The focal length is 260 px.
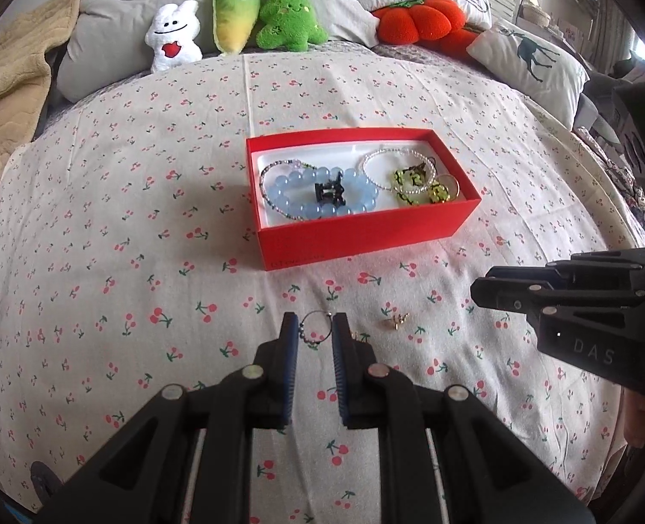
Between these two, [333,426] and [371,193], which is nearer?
[333,426]

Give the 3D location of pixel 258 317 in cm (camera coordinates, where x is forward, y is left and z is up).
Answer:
(17.4, 4.3, -3.8)

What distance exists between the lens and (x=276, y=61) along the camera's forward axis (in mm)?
322

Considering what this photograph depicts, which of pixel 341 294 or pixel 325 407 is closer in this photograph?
pixel 325 407

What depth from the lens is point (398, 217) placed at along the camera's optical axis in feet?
0.58

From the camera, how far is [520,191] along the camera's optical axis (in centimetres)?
27.6

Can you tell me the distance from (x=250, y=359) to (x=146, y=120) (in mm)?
339

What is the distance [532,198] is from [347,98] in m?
0.30

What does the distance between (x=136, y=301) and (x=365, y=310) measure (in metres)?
0.17

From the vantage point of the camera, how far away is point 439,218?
0.19 m

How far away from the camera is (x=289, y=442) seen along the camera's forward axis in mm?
134

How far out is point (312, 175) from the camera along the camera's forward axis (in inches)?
7.65

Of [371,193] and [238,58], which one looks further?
[238,58]

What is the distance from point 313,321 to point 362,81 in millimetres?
359

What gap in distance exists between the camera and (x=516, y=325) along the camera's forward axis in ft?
0.59

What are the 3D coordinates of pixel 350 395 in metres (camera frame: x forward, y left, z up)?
(0.068, -0.008, -0.038)

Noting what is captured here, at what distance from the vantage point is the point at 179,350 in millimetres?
152

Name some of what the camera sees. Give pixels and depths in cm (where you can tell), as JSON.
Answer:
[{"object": "red cushion", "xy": [418, 20]}, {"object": "red box", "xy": [367, 239], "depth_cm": 19.3}, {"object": "blue bead bracelet", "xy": [294, 199]}, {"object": "thin beaded hoop earring", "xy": [314, 330]}]
